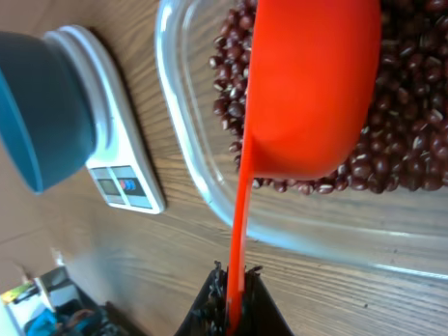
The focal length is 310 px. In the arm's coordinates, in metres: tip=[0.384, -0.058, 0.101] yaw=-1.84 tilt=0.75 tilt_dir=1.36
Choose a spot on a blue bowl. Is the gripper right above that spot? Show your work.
Blue bowl: at (26, 80)
Where the gripper would land: (382, 170)
Error right in the picture ~ -0.266 m
Error up in the picture ~ 0.025 m
Picture right, in the arm's axes = (cos(yaw), sin(yaw)) = (cos(-1.84), sin(-1.84)) = (-0.266, -0.964)
Picture up, in the arm's axes = (-sin(yaw), cos(yaw)) = (0.964, -0.266)
Move = error right * picture right + error up * picture up = -0.266 * (-0.266, -0.964) + 0.025 * (0.964, -0.266) = (0.095, 0.250) m
New position = tip + move = (0.384, -0.058) + (0.095, 0.250) = (0.479, 0.192) m
Distance to move = sqrt(0.095**2 + 0.250**2) = 0.267 m
Lined up (within 0.02 m)? 0.267 >= 0.02, so no
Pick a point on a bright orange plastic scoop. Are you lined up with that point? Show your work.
Bright orange plastic scoop: at (316, 37)
Where the gripper would land: (382, 170)
Error right in the picture ~ -0.002 m
Error up in the picture ~ 0.069 m
Picture right, in the arm's axes = (cos(yaw), sin(yaw)) = (cos(-1.84), sin(-1.84)) = (-0.266, -0.964)
Picture up, in the arm's axes = (-sin(yaw), cos(yaw)) = (0.964, -0.266)
Move = error right * picture right + error up * picture up = -0.002 * (-0.266, -0.964) + 0.069 * (0.964, -0.266) = (0.067, -0.016) m
New position = tip + move = (0.384, -0.058) + (0.067, -0.016) = (0.451, -0.074) m
Distance to move = sqrt(0.067**2 + (-0.016)**2) = 0.069 m
Lined up (within 0.02 m)? 0.069 >= 0.02, so no
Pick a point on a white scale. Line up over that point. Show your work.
White scale: at (119, 165)
Where the gripper would land: (382, 170)
Error right in the picture ~ -0.274 m
Error up in the picture ~ -0.080 m
Picture right, in the arm's axes = (cos(yaw), sin(yaw)) = (cos(-1.84), sin(-1.84)) = (-0.266, -0.964)
Picture up, in the arm's axes = (-sin(yaw), cos(yaw)) = (0.964, -0.266)
Move = error right * picture right + error up * picture up = -0.274 * (-0.266, -0.964) + (-0.080) * (0.964, -0.266) = (-0.004, 0.285) m
New position = tip + move = (0.384, -0.058) + (-0.004, 0.285) = (0.380, 0.227) m
Distance to move = sqrt((-0.004)**2 + 0.285**2) = 0.285 m
Lined up before moving (within 0.02 m)? 0.285 >= 0.02, so no
